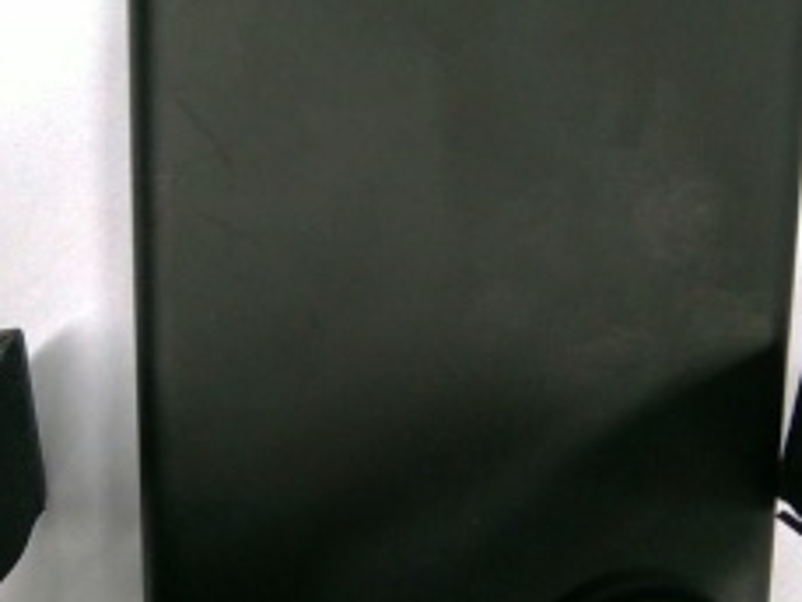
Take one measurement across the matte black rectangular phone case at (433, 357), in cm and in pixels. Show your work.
Physical span ≈ 7.0 cm
Opposite edges: (141, 357), (782, 357)
Span in pixels = 782 - 141 = 641 px
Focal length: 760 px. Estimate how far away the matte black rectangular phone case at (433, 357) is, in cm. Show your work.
Depth = focal length × physical span / span in pixels = 760 × 7.0 / 641 = 8.3 cm
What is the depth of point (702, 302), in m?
0.082
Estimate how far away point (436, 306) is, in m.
0.078
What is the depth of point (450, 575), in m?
0.090
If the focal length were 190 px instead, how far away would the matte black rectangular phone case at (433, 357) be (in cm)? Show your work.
Depth = focal length × physical span / span in pixels = 190 × 7.0 / 641 = 2.1 cm
